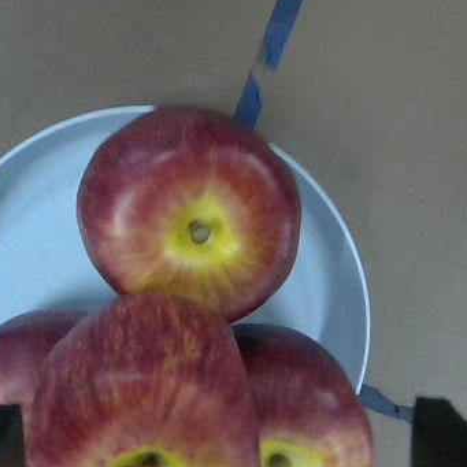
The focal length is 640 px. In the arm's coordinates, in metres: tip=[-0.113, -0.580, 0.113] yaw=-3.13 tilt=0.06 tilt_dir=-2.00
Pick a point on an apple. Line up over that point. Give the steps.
Apple: at (144, 404)
Spot straight below the gripper: (214, 415)
Error right in the picture ≈ -0.017 m
Error up in the picture ≈ 0.007 m
Picture right, in the arm's axes = (cos(yaw), sin(yaw)) = (cos(-3.13), sin(-3.13)) = (-1.000, -0.012)
Picture up, in the arm's axes = (-sin(yaw), cos(yaw)) = (0.012, -1.000)
Move = error right · picture right + error up · picture up = -0.017 · (-1.000, -0.012) + 0.007 · (0.012, -1.000) = (0.017, -0.007) m
Target = tip + move = (-0.113, -0.580) + (0.017, -0.007) = (-0.096, -0.587) m
Length of the move = √(0.017² + (-0.007)²) = 0.018 m
Already lined up (within 0.02 m)? 0.018 < 0.02, so yes
